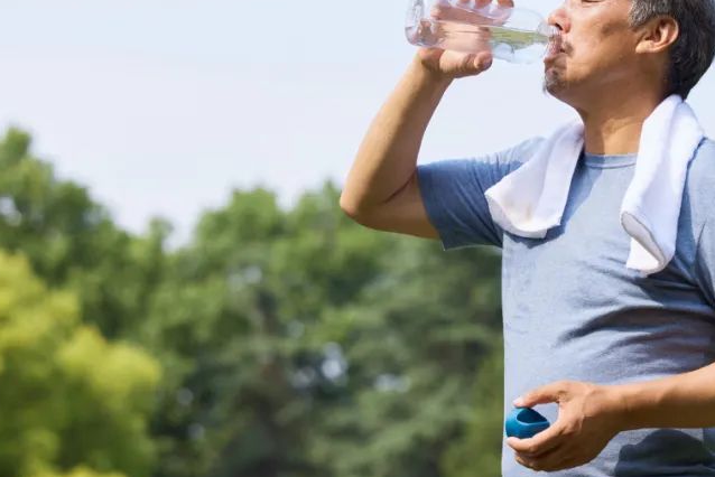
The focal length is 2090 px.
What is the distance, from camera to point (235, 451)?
5425 centimetres

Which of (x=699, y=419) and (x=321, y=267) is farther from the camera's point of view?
(x=321, y=267)

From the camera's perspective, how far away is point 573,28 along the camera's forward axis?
14.8 feet

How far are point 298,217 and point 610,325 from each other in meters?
53.7

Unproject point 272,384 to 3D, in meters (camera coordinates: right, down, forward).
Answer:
(-2.20, 3.80, 54.59)

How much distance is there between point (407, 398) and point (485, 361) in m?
4.55

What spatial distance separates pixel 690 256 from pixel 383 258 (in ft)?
167

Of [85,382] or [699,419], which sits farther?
[85,382]

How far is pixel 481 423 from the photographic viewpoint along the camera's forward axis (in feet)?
148

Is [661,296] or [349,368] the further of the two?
[349,368]

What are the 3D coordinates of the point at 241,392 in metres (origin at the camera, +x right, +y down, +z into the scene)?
(-3.00, 3.99, 54.43)

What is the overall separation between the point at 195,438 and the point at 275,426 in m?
2.32

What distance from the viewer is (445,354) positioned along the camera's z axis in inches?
2022

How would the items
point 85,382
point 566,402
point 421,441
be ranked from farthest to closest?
point 421,441 > point 85,382 > point 566,402

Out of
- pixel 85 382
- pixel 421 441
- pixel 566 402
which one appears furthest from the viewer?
pixel 421 441

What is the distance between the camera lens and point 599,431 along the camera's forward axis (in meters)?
3.92

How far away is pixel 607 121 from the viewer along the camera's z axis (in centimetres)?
453

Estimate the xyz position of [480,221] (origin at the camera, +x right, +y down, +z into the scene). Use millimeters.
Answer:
(282, -40, 4798)

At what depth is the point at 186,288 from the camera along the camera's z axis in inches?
2076

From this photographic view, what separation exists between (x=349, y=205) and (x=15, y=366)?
32.8m

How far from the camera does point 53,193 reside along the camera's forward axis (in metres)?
48.2

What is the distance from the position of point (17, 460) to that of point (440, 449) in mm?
16076

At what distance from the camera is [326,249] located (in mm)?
56574
